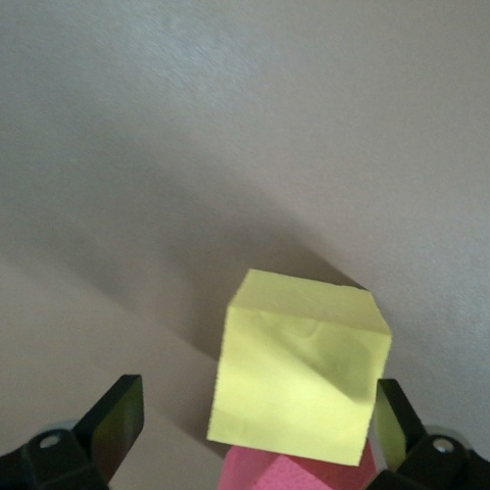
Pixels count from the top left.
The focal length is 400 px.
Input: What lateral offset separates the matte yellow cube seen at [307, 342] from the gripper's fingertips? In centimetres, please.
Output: That's 1.9 cm right.
